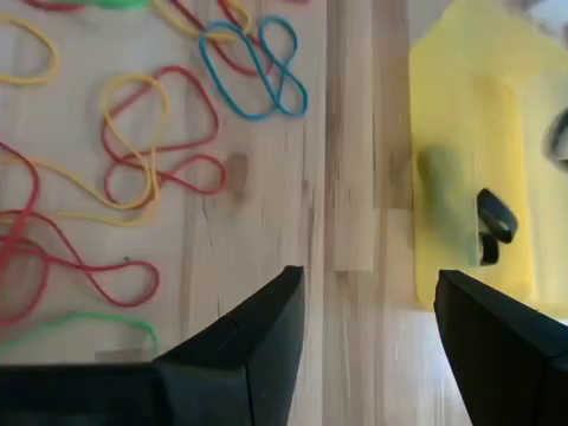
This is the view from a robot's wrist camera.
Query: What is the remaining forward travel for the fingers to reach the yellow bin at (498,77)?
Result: 33.6 cm.
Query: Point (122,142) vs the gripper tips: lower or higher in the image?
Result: Higher.
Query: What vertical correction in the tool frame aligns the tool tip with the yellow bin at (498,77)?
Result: 4.9 cm up.
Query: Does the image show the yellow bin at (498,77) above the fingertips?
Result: Yes.
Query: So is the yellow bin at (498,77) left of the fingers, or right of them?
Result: Right.
